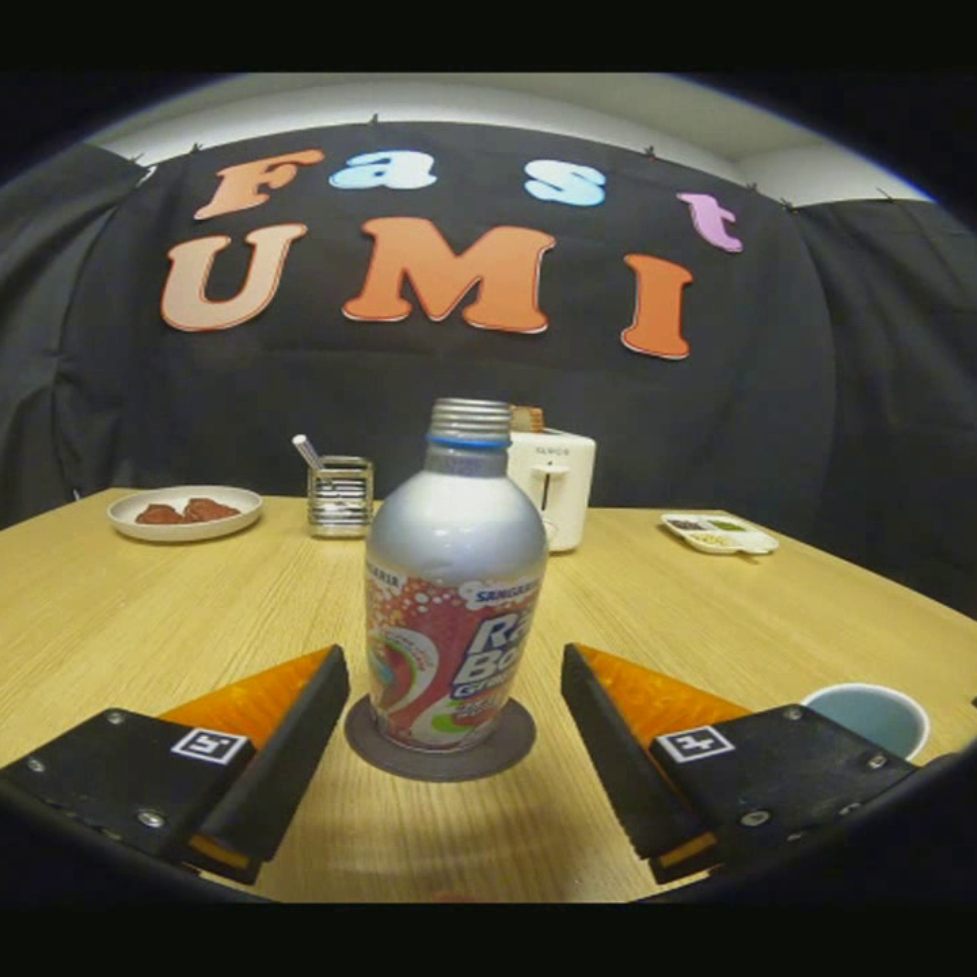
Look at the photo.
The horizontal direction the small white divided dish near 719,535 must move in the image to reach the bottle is left.
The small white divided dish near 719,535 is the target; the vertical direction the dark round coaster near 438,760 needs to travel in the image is up.
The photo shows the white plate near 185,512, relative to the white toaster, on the left.
